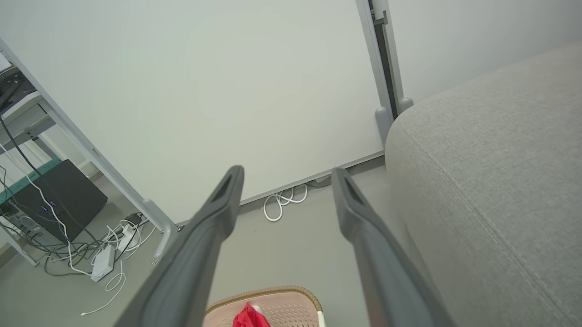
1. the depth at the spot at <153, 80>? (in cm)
65.1
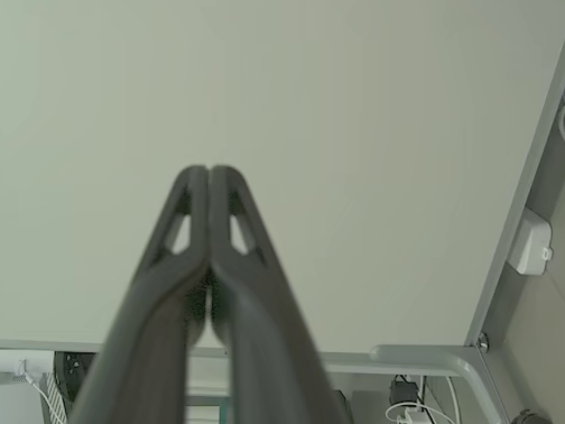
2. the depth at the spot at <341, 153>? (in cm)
80.3
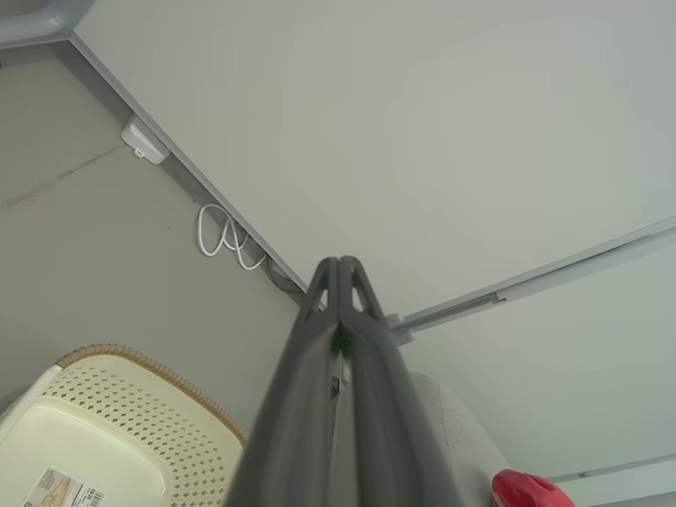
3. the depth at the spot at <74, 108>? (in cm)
63.7
